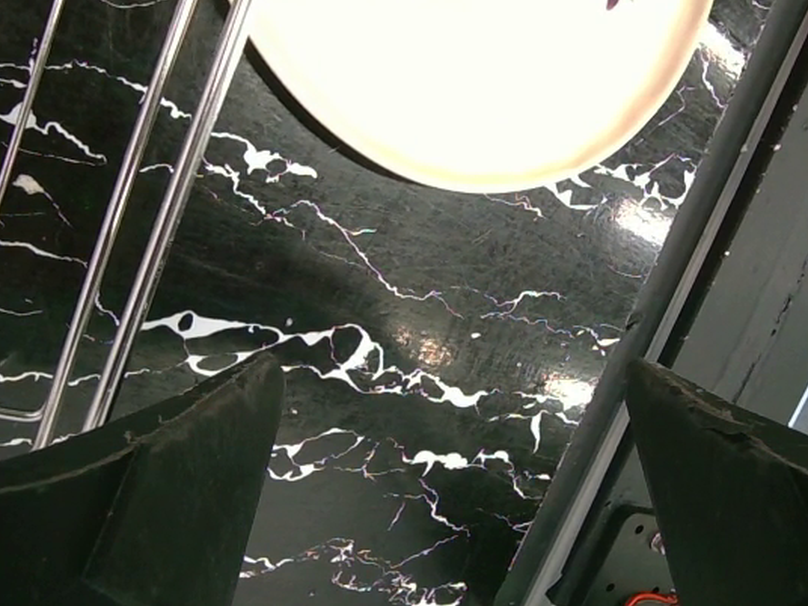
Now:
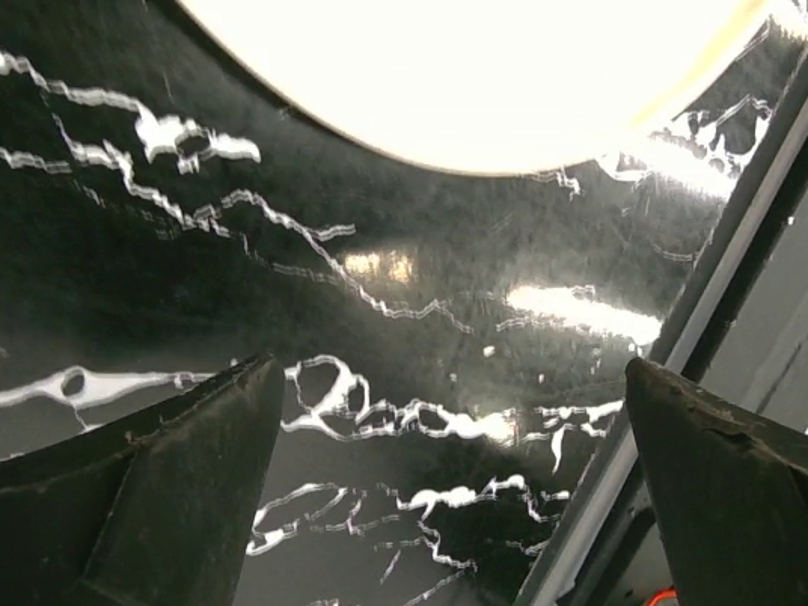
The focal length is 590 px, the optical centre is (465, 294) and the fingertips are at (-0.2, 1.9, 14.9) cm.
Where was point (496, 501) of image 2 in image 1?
[485, 471]
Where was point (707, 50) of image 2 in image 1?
[628, 113]
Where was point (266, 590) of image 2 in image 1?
[296, 517]
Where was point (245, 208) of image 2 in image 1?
[305, 212]
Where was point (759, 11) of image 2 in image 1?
[667, 88]
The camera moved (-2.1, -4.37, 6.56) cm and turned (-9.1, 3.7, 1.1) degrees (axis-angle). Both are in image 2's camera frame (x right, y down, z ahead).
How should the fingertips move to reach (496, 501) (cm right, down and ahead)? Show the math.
In image 1: (485, 471)
Lens distortion: small
With the camera's turn undone = (485, 471) rotated by (9.1, -3.7, -1.1) degrees = (449, 373)
Disparity in y = 373 − 501 = -128 px
Pixels from centre = 373 − 294 = 79 px
Depth = (focal length × move down − pixels from centre × move ahead) ÷ disparity = (590 × (-4.37) − 79 × 6.56) ÷ (-128) = (-2578.3 − 518.24) ÷ (-128) = -3096.54 ÷ (-128) = 24.2 cm
Right of the camera = (x − centre x) × depth ÷ focal length = (496 − 465) × 24.2 ÷ 590 = 1.3 cm
Down from the camera = (y − centre y) × depth ÷ focal length = (501 − 294) × 24.2 ÷ 590 = 8.5 cm
From the fingertips = (right, down, depth) − fingertips = (1.3, 8.5, 24.2) − (-0.2, 1.9, 14.9) = (1.5, 6.6, 9.3) cm
If I closed now, would that point be between the fingertips? no
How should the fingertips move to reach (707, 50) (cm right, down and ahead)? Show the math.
In image 1: (628, 113)
Lens distortion: small
With the camera's turn undone = (628, 113) rotated by (9.1, -3.7, -1.1) degrees = (592, 5)
Disparity in x = 592 − 707 = -115 px
Pixels from centre = 592 − 465 = 127 px
Depth = (focal length × move right − pixels from centre × move ahead) ÷ disparity = (590 × (-2.1) − 127 × 6.56) ÷ (-115) = (-1239 − 833.12) ÷ (-115) = -2072.12 ÷ (-115) = 18.0 cm
Right of the camera = (x − centre x) × depth ÷ focal length = (707 − 465) × 18.0 ÷ 590 = 7.4 cm
Down from the camera = (y − centre y) × depth ÷ focal length = (50 − 294) × 18.0 ÷ 590 = -7.4 cm
From the fingertips = (right, down, depth) − fingertips = (7.4, -7.4, 18.0) − (-0.2, 1.9, 14.9) = (7.6, -9.3, 3.1) cm
If I closed now, would that point be between the fingertips? no
